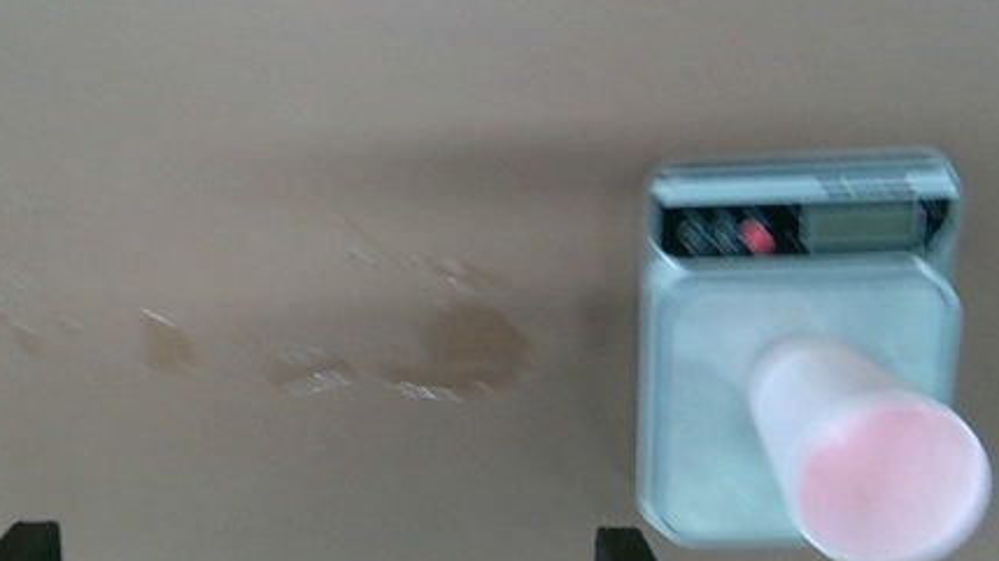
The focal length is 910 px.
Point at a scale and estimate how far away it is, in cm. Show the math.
Location: (825, 252)
Edge pixels: (640, 343), (957, 349)
Apparent size = sqrt((957 - 640)^2 + (349 - 343)^2) = 317 px
True size: about 15.2 cm
Distance = focal length * true size / apparent size = 910 * 15.2 / 317 = 43.6 cm
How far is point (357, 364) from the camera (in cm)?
48.8
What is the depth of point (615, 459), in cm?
49.6
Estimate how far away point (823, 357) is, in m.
0.414
